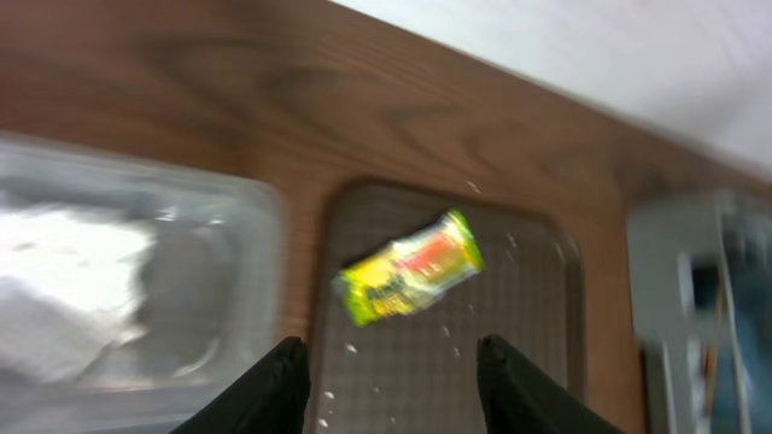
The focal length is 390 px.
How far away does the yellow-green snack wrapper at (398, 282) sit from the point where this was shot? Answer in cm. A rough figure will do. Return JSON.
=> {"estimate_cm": 34}
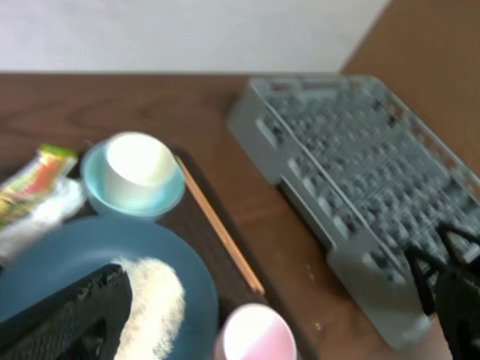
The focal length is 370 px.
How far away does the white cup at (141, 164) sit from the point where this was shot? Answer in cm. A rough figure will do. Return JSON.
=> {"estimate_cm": 43}
